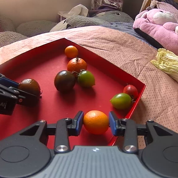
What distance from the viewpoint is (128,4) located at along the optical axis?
1.174 meters

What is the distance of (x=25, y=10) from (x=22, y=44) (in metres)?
0.877

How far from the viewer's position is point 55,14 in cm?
105.8

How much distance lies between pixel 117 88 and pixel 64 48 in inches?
6.93

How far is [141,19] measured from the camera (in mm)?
436

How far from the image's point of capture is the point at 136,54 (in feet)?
1.132

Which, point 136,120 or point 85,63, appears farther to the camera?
point 85,63

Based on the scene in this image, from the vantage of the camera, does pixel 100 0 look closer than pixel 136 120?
No

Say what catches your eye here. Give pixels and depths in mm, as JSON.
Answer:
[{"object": "pink plush", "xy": [167, 28], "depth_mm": 352}, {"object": "small red tomato", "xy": [131, 90], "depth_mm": 204}, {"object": "green tomato", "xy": [121, 101], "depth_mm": 188}, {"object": "mandarin", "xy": [77, 65], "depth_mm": 219}, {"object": "pink quilt", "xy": [166, 110], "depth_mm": 210}, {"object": "red tray", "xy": [47, 62], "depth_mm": 253}]

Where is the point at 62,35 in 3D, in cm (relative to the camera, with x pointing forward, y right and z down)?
(35.6, -9.3, -18.1)

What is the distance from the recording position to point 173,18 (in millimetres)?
369

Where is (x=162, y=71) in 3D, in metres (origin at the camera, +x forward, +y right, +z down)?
(0.305, 0.227, -0.055)

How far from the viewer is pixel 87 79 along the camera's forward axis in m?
0.209

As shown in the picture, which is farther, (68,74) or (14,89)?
(68,74)

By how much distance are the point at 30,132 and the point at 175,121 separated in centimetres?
25.5

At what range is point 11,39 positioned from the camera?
596 millimetres

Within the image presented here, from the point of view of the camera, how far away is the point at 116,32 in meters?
0.417

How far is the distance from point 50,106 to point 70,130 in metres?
0.100
